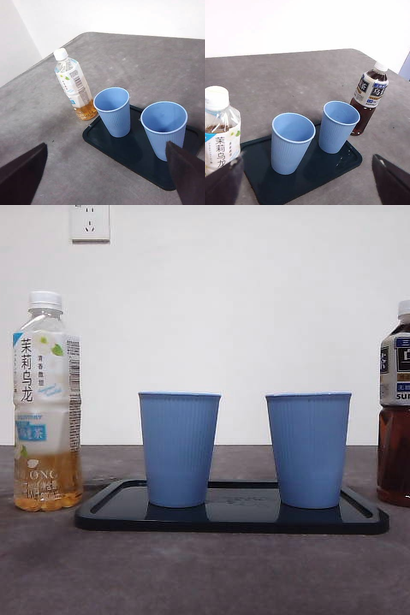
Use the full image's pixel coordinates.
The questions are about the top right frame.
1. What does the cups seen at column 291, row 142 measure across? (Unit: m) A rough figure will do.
0.07 metres.
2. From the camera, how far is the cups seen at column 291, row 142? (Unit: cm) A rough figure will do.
37 centimetres.
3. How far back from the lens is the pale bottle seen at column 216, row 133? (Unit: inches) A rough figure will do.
11 inches.
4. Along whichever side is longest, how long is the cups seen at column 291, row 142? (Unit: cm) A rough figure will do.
12 centimetres.
